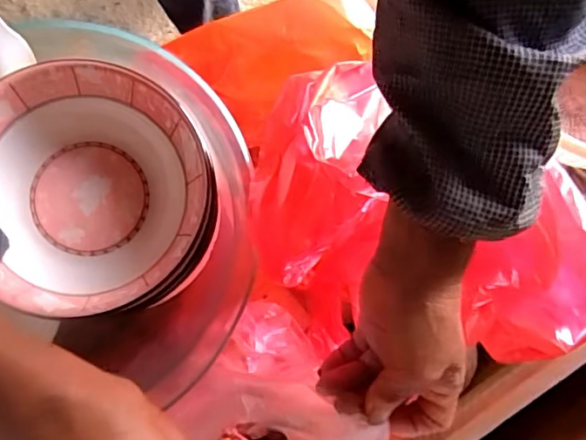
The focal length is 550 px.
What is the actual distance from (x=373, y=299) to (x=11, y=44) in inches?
13.88

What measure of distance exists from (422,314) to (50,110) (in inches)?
11.51

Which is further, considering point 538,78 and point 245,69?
point 245,69

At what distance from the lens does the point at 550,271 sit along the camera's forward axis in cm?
37.4

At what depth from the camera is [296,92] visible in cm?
46.4

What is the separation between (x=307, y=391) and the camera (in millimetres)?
398

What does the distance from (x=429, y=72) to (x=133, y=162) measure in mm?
235

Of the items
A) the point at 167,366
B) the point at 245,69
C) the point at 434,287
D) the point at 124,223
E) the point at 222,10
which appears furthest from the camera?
the point at 222,10

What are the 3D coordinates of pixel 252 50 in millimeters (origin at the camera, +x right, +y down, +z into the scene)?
(-47, -197, 630)

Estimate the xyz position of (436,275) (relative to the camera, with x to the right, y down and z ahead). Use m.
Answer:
(0.080, 0.031, 0.315)

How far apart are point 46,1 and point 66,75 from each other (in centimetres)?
93.7

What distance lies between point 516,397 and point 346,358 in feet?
0.88

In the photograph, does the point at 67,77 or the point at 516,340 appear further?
the point at 516,340

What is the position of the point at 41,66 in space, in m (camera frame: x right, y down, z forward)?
(-0.171, -0.104, 0.356)

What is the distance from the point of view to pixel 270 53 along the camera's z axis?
628mm

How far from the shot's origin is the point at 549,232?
1.235 ft

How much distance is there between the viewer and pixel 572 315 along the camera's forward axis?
1.534 ft

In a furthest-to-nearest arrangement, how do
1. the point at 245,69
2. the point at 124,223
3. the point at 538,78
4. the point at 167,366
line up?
the point at 245,69 > the point at 167,366 > the point at 124,223 > the point at 538,78

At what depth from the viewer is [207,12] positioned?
0.91 m

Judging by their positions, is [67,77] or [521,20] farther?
[67,77]

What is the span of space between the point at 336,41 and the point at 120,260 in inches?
14.72

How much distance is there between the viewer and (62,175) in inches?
15.66

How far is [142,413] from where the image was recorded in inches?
11.03
